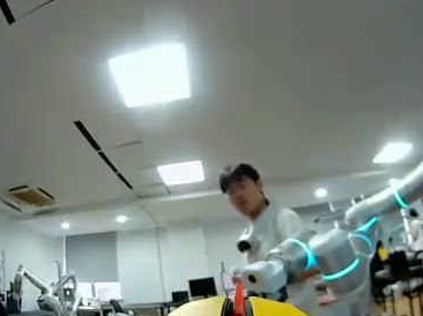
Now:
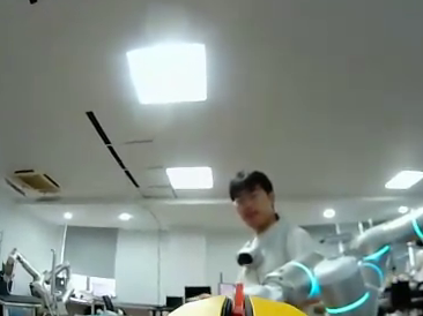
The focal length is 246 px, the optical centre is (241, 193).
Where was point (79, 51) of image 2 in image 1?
[61, 64]
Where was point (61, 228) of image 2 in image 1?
[60, 239]
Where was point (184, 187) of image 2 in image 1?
[177, 183]
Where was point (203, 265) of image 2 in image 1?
[204, 257]
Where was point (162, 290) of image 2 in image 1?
[166, 286]
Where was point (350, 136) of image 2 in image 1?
[333, 116]
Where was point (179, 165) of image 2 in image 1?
[170, 162]
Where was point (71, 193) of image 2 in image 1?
[66, 202]
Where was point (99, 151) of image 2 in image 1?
[91, 158]
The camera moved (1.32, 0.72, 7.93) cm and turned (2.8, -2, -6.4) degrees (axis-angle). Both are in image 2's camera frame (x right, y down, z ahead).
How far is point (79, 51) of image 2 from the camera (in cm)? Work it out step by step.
Same point in image 1: (61, 64)
Lens distortion: too large to triangulate
Depth by eye ≈ 130.1 cm
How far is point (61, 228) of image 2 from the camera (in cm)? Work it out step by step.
Same point in image 1: (60, 239)
Lens distortion: too large to triangulate
Depth by eye ≈ 494.7 cm
